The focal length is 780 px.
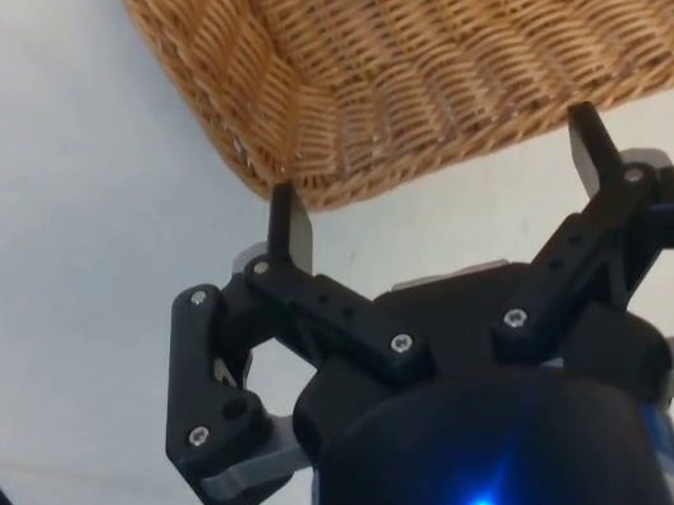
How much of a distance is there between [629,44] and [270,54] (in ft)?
0.500

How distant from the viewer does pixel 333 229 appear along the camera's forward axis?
1.463 ft

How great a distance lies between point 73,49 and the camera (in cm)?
37.2

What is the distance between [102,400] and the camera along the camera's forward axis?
0.545 m

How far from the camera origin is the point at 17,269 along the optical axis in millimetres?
463

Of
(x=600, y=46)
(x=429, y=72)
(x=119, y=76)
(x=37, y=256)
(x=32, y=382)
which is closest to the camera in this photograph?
(x=600, y=46)

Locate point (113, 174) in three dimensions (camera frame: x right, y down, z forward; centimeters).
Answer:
(-12.0, -4.2, 41.9)

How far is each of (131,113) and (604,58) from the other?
225mm

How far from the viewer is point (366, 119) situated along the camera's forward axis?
35.8 cm

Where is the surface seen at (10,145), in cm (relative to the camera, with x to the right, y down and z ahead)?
(-16.8, -5.5, 40.6)

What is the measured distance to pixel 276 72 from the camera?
35.5 cm

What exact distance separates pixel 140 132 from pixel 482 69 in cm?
17.6

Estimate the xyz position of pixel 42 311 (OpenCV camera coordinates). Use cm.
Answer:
(-18.3, 3.7, 48.6)

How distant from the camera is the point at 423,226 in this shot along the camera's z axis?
445 mm

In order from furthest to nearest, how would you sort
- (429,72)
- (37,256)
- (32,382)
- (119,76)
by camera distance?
(32,382) > (37,256) > (119,76) > (429,72)

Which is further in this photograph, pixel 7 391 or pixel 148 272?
pixel 7 391

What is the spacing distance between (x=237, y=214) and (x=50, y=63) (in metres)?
0.122

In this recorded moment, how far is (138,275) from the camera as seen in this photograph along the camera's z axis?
46.7 centimetres

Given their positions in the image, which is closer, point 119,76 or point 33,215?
point 119,76

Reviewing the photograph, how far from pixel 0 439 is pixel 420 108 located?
415mm

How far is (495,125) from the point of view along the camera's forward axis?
0.325 meters

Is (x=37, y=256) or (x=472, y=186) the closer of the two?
(x=472, y=186)

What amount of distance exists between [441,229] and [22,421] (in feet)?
1.098
